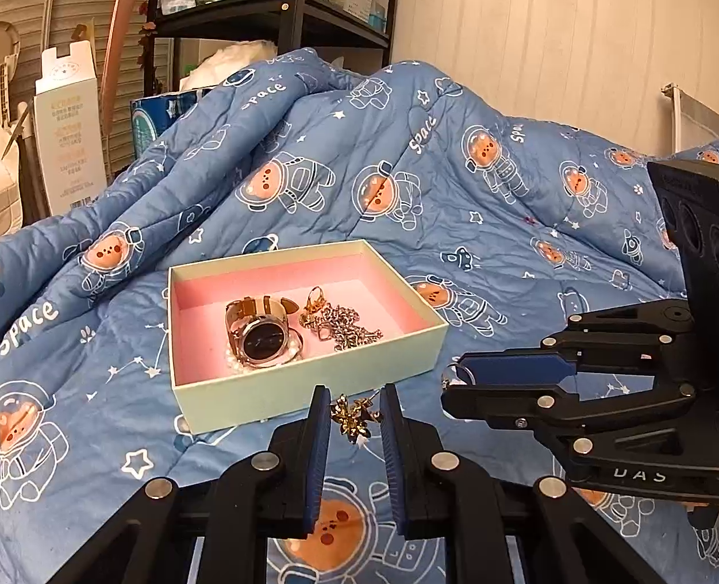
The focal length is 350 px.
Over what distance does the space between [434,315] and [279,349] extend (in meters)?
0.127

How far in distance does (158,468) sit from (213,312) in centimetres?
16.7

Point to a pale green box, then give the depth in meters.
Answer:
(301,388), 0.225 meters

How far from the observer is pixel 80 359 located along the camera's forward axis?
0.227m

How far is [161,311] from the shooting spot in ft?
0.982

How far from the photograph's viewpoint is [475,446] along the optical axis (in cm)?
22.2

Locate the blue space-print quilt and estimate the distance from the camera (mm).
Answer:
(416, 193), 465 mm

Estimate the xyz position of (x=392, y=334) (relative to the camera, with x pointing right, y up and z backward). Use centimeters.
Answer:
(3.0, -3.9, -31.9)

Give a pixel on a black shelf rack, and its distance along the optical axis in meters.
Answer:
(295, 3), 0.543 meters

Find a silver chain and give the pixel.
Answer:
(350, 325)

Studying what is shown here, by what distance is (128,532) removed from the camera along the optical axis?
0.048 meters

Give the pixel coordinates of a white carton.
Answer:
[71,135]

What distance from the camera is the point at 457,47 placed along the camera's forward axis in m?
1.101

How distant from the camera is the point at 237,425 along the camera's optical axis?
8.56 inches

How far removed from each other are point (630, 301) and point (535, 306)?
0.172 metres

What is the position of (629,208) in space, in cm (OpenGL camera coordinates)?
(49.1, 15.6, -49.2)

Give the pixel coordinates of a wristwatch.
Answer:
(264, 339)

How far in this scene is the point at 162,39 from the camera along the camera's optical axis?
1232 mm

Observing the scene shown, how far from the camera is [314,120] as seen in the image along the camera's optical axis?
427 millimetres

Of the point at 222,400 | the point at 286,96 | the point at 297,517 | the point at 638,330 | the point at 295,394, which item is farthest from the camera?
the point at 286,96

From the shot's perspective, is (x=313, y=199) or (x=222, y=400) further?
(x=313, y=199)

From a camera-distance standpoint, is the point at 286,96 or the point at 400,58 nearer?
the point at 286,96

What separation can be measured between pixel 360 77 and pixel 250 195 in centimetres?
62.4
